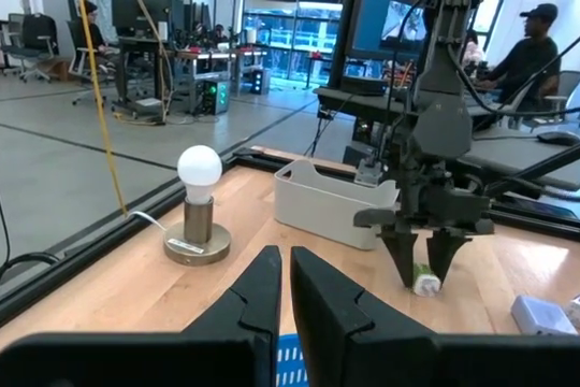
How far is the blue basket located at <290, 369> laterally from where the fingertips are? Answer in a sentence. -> With respect to the gripper tips, the lateral displacement of the blue basket located at <290, 369> is 0.9 inches to the right.
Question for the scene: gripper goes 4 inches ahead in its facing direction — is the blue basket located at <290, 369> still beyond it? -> Yes
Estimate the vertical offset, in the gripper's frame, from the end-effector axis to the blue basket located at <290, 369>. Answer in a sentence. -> Measured in the wrist cam image, the blue basket located at <290, 369>'s vertical distance from the end effector's aim line is 7.6 inches down.
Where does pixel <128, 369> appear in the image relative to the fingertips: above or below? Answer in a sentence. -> In the image, pixel <128, 369> is below the fingertips.
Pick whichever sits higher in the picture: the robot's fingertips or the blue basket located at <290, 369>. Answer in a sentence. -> In the picture, the robot's fingertips appear higher than the blue basket located at <290, 369>.
